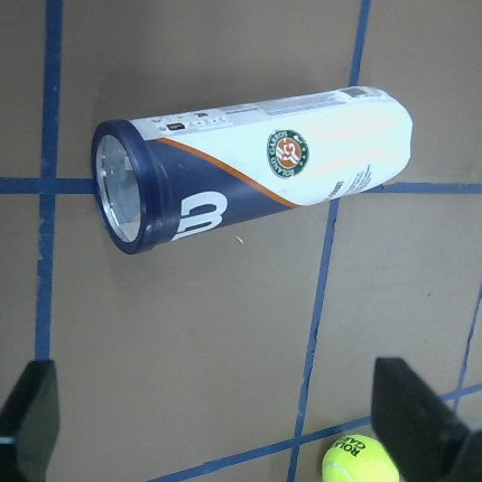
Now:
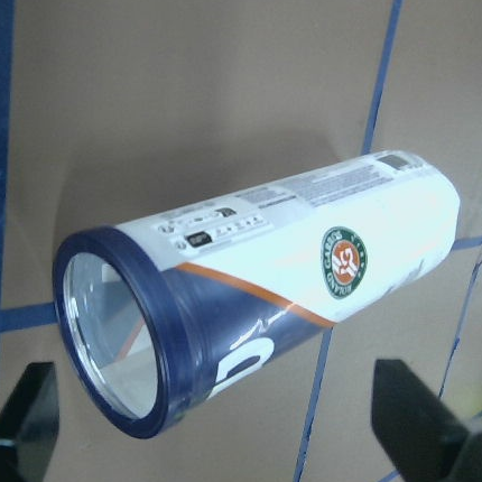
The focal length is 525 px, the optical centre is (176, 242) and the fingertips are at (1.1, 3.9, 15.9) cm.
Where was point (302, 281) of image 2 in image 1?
[249, 160]
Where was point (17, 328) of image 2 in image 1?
[68, 193]
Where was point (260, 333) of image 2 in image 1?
[214, 188]
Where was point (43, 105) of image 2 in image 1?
[83, 46]
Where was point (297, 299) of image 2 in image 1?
[246, 172]
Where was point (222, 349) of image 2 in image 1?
[184, 192]
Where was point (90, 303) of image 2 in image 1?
[115, 174]
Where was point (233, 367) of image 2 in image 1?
[194, 207]
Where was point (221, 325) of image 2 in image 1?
[184, 177]
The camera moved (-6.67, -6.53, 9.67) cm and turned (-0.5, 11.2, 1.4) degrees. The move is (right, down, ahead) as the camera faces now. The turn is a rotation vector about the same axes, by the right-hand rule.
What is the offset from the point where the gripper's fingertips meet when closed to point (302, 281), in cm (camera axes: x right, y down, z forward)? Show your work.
Match in image 1: (249, 160)
Lens distortion: small
Without the rotation = (249, 160) rotated by (0.5, -11.2, -1.4) degrees = (144, 155)
Parallax in x = 144 − 302 = -158 px
Pixels from centre = 144 − 176 = -32 px
Depth = (focal length × move right − pixels from centre × move ahead) ÷ parallax = (525 × (-6.67) − (-32) × 9.67) ÷ (-158) = (-3501.75 − (-309.44)) ÷ (-158) = -3192.31 ÷ (-158) = 20.2 cm
Right of the camera = (x − centre x) × depth ÷ focal length = (302 − 176) × 20.2 ÷ 525 = 4.8 cm
Down from the camera = (y − centre y) × depth ÷ focal length = (281 − 242) × 20.2 ÷ 525 = 1.5 cm
Offset = (right, down, depth) − fingertips = (4.8, 1.5, 20.2) − (1.1, 3.9, 15.9) = (3.7, -2.4, 4.3) cm
Between the fingers? no
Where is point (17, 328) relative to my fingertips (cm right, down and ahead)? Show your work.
Match in image 1: (68, 193)
Lens distortion: small
Without the rotation = (68, 193) rotated by (0.5, -11.2, -1.4) degrees = (-46, 189)
Parallax in y = 189 − 328 = -139 px
Pixels from centre = 189 − 242 = -53 px
Depth = (focal length × move down − pixels from centre × move ahead) ÷ parallax = (525 × (-6.53) − (-53) × 9.67) ÷ (-139) = (-3428.25 − (-512.51)) ÷ (-139) = -2915.74 ÷ (-139) = 21.0 cm
Right of the camera = (x − centre x) × depth ÷ focal length = (17 − 176) × 21.0 ÷ 525 = -6.4 cm
Down from the camera = (y − centre y) × depth ÷ focal length = (328 − 242) × 21.0 ÷ 525 = 3.4 cm
Offset = (right, down, depth) − fingertips = (-6.4, 3.4, 21.0) − (1.1, 3.9, 15.9) = (-7.5, -0.5, 5.1) cm
Between the fingers? no
